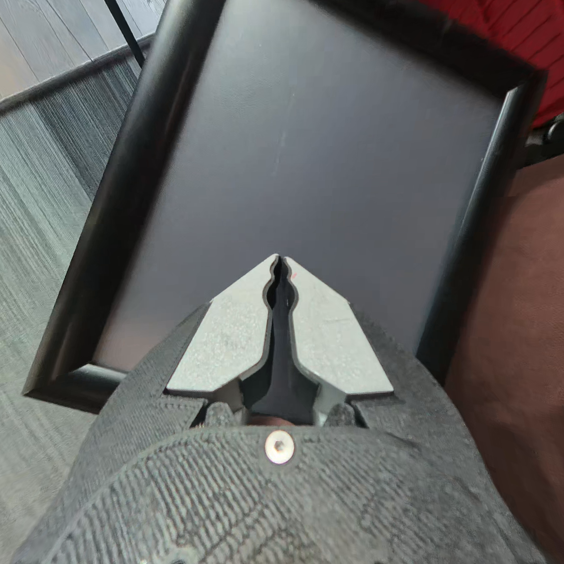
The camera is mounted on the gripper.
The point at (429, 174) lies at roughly 164 mm from the camera.
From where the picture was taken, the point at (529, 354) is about 145 mm away.
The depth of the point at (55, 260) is 1053 mm.
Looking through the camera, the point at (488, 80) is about 165 mm away.
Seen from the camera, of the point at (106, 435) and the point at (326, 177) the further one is the point at (326, 177).
